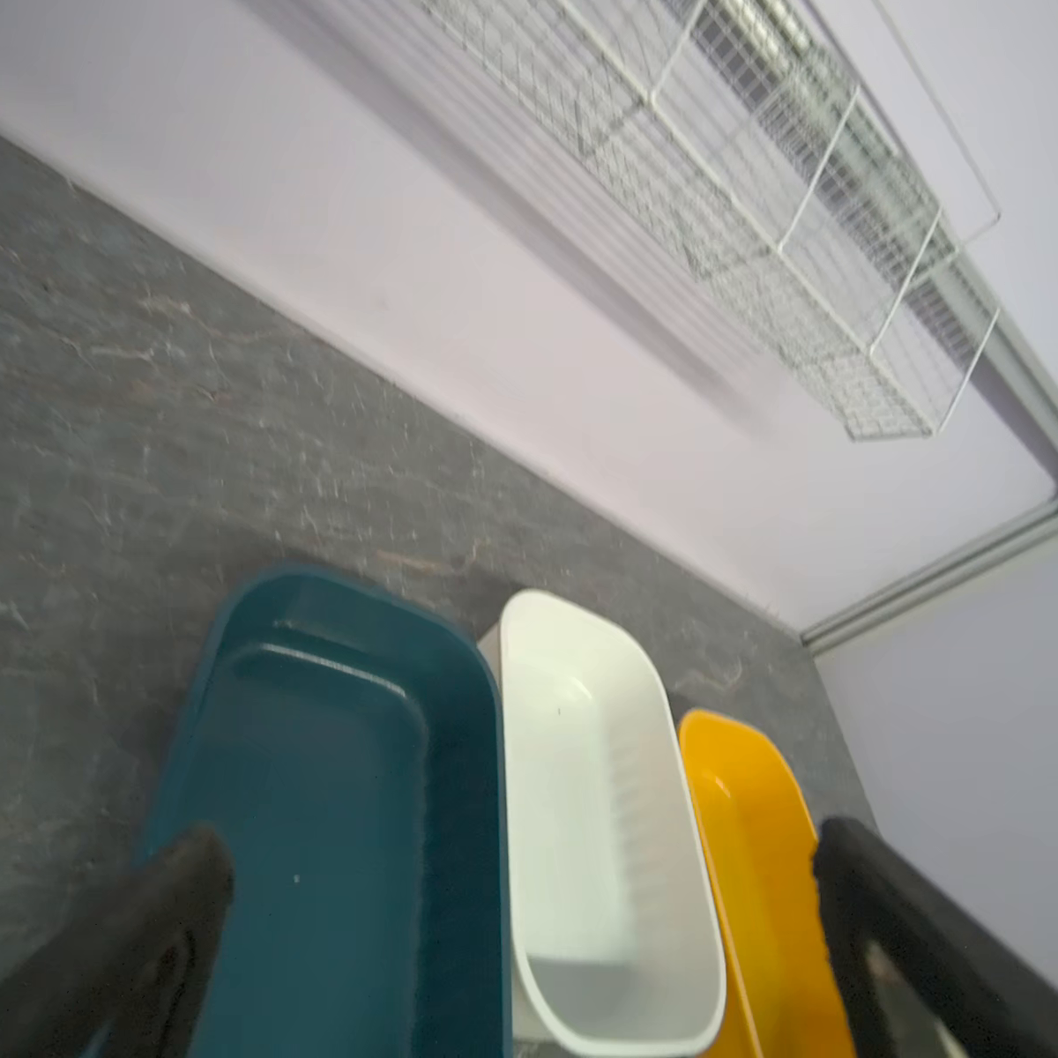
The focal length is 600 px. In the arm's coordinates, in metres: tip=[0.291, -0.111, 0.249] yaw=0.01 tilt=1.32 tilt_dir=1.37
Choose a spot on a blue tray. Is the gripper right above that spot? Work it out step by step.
Blue tray: pixel (335, 755)
Where the gripper would land: (110, 1040)
Error right in the picture ≈ 0.065 m
Error up in the picture ≈ 0.119 m
Picture right, in the arm's axes = (cos(yaw), sin(yaw)) = (cos(0.01), sin(0.01)) = (1.000, 0.010)
Picture up, in the arm's axes = (-sin(yaw), cos(yaw)) = (-0.010, 1.000)
Move = error right × picture right + error up × picture up = 0.065 × (1.000, 0.010) + 0.119 × (-0.010, 1.000) = (0.064, 0.120) m
Goal = tip + move = (0.291, -0.111) + (0.064, 0.120) = (0.355, 0.009) m
Length of the move = √(0.064² + 0.120²) = 0.136 m
Lined up (within 0.02 m)? 0.136 ≥ 0.02, so no
